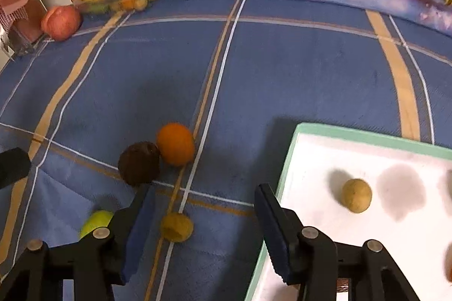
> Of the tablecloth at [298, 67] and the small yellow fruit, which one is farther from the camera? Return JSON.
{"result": "tablecloth"}
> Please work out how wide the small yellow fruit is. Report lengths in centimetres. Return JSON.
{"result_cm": 2.4}
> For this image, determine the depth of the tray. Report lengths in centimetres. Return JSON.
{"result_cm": 15.3}
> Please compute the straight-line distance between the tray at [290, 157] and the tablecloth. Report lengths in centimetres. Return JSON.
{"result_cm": 11.3}
